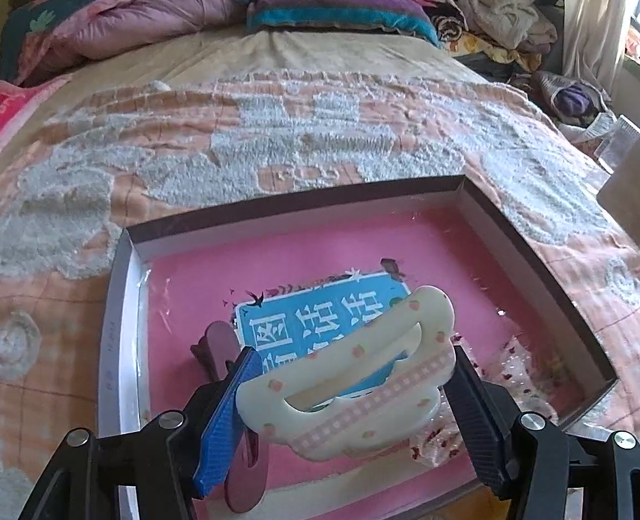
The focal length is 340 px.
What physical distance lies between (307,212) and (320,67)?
0.471m

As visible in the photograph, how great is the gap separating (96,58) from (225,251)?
3.554 ft

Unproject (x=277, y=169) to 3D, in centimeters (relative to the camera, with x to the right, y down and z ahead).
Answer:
(-4.5, -9.4, 34.3)

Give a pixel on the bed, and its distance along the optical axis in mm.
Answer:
(295, 139), 380 mm

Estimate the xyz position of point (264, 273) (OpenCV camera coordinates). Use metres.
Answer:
(-0.041, 0.010, 0.251)

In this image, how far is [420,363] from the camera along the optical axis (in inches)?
3.82

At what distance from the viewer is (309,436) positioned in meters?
0.086

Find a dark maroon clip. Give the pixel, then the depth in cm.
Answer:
[246,477], 14.2 cm

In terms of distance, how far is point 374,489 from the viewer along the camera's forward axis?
0.498 feet

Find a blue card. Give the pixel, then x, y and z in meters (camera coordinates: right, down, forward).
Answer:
[312, 328], at (-0.005, 0.044, 0.218)

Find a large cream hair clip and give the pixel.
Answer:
[351,389]

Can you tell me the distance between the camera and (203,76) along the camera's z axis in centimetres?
56.1

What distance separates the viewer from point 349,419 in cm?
8.8

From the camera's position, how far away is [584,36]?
1.010m

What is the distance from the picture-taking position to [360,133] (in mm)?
408

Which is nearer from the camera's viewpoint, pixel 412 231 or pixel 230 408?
pixel 230 408

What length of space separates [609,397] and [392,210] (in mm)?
246

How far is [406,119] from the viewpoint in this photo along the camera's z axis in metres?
0.450

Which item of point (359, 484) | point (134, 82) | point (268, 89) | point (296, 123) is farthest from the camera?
point (134, 82)

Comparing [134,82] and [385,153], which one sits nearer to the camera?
[385,153]

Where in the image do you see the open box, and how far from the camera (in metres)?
(539, 272), 0.222 metres

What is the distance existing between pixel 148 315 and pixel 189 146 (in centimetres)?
22.8
